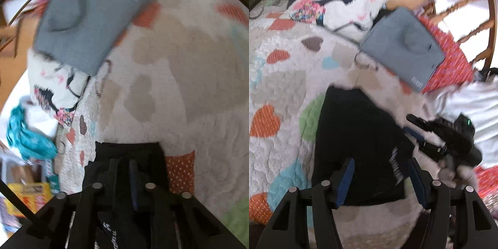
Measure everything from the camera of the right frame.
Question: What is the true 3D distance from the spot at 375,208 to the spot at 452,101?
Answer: 671 mm

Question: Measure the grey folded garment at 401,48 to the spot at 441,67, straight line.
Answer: 303 mm

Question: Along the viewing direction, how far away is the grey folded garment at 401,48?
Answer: 410 mm

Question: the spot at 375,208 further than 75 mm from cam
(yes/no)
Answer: Yes

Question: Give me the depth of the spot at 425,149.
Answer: 257 mm

